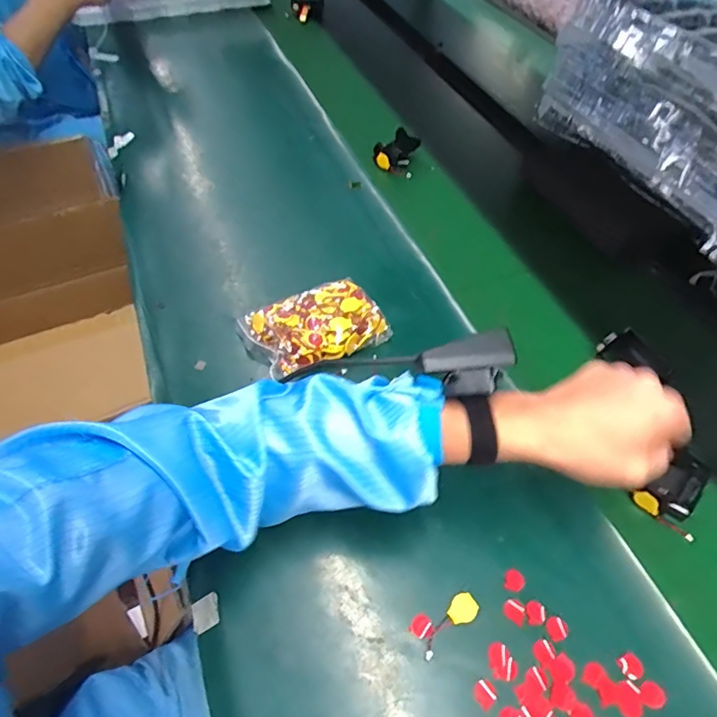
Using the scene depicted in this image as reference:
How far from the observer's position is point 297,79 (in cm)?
80.9

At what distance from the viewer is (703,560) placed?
43.0 centimetres

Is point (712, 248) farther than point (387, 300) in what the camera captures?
Yes

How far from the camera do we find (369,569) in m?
0.404

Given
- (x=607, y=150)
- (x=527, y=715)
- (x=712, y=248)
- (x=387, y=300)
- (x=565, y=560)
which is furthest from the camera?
(x=607, y=150)

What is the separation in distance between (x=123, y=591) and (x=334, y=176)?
621mm

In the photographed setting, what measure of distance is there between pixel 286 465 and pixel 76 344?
0.552 meters

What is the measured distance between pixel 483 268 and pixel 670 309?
24.7cm

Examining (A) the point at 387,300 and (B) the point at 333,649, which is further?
(A) the point at 387,300

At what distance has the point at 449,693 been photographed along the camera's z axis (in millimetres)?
359

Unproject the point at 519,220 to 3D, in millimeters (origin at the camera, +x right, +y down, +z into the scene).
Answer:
(228, -195, 688)

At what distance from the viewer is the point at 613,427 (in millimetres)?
336

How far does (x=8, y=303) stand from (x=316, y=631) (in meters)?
0.756

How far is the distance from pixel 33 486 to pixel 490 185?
110.7 centimetres

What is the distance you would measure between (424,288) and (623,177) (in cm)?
40.8

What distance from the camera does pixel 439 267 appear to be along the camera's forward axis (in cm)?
65.3

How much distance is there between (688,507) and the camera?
0.443 meters

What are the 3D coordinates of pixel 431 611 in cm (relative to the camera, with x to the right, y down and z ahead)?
(5.8, 20.2, 38.9)

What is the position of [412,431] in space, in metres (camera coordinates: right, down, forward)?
(0.036, 0.048, 0.322)

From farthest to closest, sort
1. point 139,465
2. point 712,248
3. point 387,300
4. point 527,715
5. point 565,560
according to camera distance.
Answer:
point 712,248 > point 387,300 > point 565,560 > point 527,715 > point 139,465

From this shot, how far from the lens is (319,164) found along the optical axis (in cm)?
71.0

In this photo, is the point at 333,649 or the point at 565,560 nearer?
the point at 333,649

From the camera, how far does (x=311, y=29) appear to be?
104.7 centimetres
